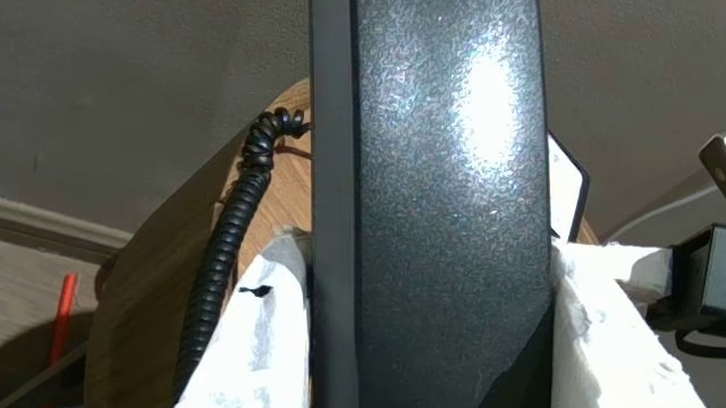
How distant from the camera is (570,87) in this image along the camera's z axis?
0.71 metres

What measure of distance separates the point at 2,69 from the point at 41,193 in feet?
0.63

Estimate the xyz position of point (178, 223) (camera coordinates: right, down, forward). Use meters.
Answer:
(-0.100, 0.011, 0.405)

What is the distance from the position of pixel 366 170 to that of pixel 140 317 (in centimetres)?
31.7

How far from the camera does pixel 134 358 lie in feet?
1.25

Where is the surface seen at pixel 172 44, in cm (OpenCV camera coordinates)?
(-15.2, -12.7, 61.3)

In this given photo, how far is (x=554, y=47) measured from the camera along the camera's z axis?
66.1cm

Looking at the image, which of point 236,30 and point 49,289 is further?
point 49,289

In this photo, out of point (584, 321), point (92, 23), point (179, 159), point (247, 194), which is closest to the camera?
point (584, 321)

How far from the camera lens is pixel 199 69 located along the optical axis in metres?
0.65

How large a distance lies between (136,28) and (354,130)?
21.33 inches

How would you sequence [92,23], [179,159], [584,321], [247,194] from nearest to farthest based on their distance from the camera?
[584,321] → [247,194] → [92,23] → [179,159]

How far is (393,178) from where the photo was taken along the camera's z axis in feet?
0.31

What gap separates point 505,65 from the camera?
0.10m

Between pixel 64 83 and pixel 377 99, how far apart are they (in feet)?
2.01

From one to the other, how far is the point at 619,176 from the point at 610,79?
0.18m

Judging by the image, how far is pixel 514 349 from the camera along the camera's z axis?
94 mm

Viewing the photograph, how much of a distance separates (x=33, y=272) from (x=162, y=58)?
395mm

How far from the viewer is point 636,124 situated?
76.8cm

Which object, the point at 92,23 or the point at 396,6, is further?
the point at 92,23

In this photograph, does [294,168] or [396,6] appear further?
[294,168]

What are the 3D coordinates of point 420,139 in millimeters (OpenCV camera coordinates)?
(8, -8, 97)

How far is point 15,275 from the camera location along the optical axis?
863 mm
